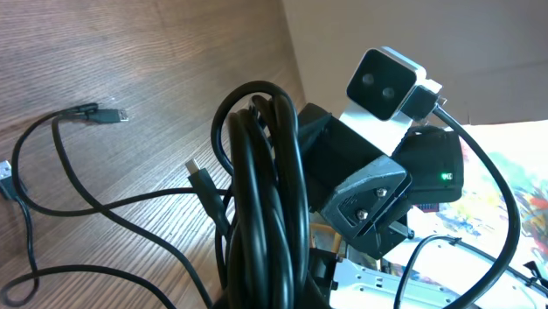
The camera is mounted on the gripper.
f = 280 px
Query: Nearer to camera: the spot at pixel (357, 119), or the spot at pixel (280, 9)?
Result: spot at pixel (357, 119)
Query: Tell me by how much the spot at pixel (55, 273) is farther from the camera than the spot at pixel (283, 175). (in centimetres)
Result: 16.9
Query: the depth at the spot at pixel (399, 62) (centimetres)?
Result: 19.3
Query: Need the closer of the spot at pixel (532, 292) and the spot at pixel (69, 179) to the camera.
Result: spot at pixel (69, 179)
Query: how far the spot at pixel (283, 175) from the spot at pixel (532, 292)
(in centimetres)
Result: 40.5
